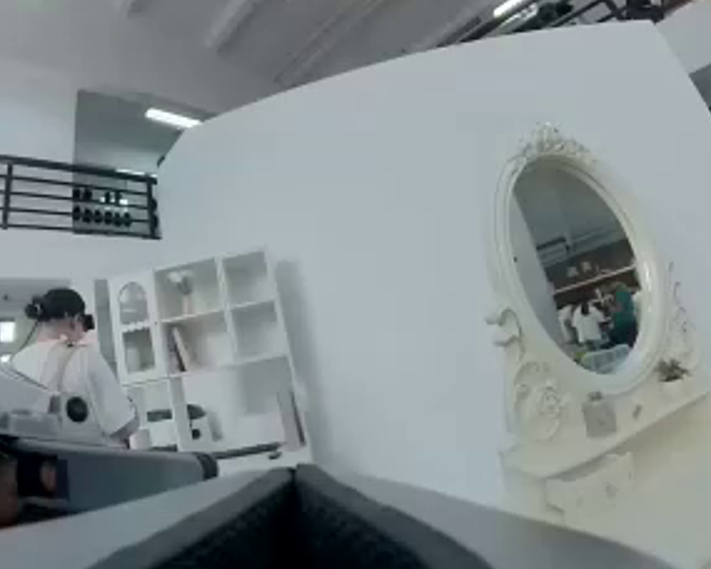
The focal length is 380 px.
the camera and the point at [180, 188] more than 4 m apart? No.
How far from the camera would you say the point at [125, 370] is? Its depth is about 1.84 m.
What's the z-distance of the point at [382, 298] from the camera? Maybe 1.93 m.
How far does the point at [106, 263] lie from the point of view of this shot? Roughly 3.08 m from the viewpoint.
What is the depth value of the point at [68, 41]? Estimated at 3.28 m.
Compute the depth of the point at [81, 38] in camera coordinates. It's roughly 3.40 m from the lens.
